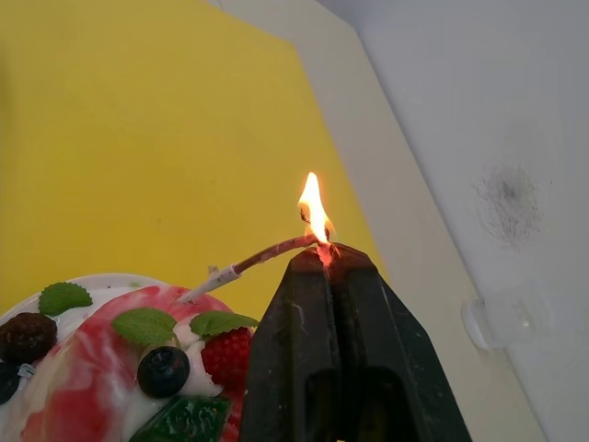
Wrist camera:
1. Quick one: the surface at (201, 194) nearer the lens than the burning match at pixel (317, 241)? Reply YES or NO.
NO
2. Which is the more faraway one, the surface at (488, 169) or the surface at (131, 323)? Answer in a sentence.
Comparing how far the surface at (488, 169) and the surface at (131, 323) are from the camera, the farther is the surface at (488, 169).
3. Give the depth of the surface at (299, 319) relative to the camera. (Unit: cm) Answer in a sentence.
From the viewpoint of this photo, the surface at (299, 319) is 7 cm away.
